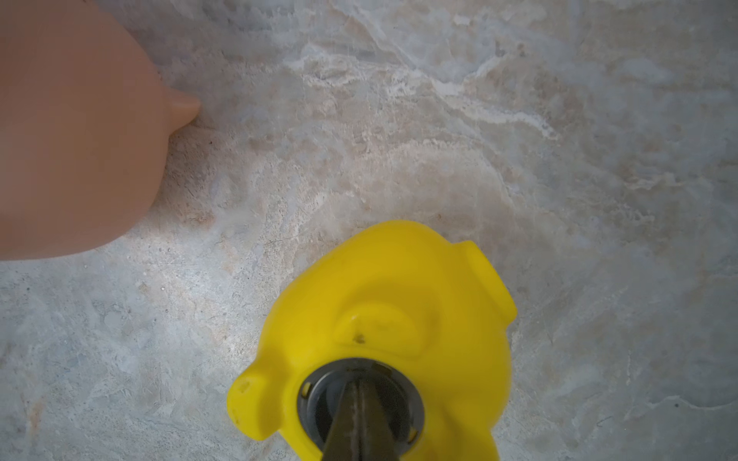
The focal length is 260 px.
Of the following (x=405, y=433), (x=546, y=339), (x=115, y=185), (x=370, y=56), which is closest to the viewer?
(x=405, y=433)

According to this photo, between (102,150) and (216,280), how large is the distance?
0.311 ft

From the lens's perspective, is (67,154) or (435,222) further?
(435,222)

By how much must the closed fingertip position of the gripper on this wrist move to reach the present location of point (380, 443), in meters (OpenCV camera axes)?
(0.005, -0.004, -0.030)

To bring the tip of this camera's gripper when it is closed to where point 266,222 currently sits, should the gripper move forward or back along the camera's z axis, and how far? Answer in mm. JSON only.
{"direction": "forward", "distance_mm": 88}

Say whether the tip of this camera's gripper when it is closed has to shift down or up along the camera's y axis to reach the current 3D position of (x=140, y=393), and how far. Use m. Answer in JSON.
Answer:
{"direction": "down", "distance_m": 0.052}

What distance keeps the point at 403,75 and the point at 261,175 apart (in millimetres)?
117

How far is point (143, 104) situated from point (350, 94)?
11.8 centimetres

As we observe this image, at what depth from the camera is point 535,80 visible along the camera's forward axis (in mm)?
182

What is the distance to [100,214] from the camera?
128 mm

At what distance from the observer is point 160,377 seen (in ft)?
0.623

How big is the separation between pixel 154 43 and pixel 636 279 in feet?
1.245

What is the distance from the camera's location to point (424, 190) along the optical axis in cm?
18.4

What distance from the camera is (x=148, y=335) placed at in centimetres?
18.7

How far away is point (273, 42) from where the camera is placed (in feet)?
0.574

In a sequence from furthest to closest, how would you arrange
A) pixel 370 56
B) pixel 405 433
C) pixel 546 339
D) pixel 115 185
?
1. pixel 546 339
2. pixel 370 56
3. pixel 115 185
4. pixel 405 433

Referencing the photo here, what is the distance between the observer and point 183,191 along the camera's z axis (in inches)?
7.06

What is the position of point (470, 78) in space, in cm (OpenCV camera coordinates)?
(7.9, -10.8, 17.9)

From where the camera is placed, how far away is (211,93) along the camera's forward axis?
176 mm

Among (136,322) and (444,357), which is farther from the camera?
(136,322)

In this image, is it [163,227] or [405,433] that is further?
[163,227]

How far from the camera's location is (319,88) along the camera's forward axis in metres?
0.178

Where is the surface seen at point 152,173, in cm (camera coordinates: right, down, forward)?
(-11.5, -3.7, 14.6)

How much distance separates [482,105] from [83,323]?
1.043 feet

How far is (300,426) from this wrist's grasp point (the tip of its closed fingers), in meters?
0.026

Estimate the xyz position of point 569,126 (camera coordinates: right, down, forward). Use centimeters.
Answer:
(15.2, -7.8, 18.5)

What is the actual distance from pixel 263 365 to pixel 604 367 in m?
0.255
